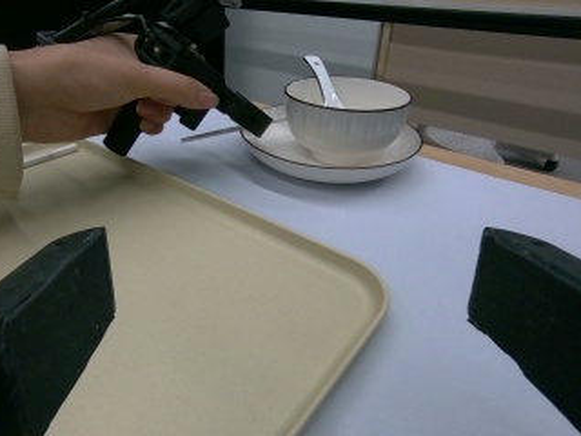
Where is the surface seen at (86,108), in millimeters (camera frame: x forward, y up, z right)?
(276, 81, -150)

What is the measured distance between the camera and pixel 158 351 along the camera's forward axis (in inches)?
7.64

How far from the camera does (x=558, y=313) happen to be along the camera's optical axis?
0.252ft

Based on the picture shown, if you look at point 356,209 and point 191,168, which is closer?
point 356,209

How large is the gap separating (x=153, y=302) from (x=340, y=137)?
0.671ft

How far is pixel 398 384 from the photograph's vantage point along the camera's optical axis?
0.192 meters

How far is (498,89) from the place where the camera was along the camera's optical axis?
1.249 metres

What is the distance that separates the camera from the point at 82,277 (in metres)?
0.072

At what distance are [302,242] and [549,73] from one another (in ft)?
3.987

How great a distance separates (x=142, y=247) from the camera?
263 millimetres

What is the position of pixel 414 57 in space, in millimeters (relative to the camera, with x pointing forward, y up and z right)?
(1339, 531, 408)

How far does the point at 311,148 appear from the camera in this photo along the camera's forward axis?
0.364 meters

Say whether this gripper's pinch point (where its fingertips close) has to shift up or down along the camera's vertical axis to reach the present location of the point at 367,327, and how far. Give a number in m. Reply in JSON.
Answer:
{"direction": "down", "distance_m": 0.050}

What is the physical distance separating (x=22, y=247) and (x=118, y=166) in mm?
129

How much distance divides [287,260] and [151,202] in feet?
0.422

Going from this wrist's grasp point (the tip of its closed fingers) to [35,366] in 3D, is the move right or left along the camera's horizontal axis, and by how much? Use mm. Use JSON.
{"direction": "left", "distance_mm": 39}

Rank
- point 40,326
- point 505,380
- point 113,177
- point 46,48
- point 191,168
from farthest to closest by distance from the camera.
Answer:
1. point 191,168
2. point 113,177
3. point 46,48
4. point 505,380
5. point 40,326

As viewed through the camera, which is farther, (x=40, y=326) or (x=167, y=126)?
(x=167, y=126)

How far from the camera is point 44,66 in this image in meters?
0.249

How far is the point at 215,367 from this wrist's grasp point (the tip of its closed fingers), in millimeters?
108

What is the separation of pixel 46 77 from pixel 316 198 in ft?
0.728

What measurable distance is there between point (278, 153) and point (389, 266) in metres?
0.181

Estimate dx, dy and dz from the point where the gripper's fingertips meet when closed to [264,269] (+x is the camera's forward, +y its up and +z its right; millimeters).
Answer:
(141, -27, -16)

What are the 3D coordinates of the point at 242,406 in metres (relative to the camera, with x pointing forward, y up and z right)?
(0.174, -0.084, -0.022)

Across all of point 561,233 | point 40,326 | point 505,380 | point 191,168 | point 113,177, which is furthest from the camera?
point 191,168

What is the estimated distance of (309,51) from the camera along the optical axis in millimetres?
1579

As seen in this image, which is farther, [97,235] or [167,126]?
[167,126]
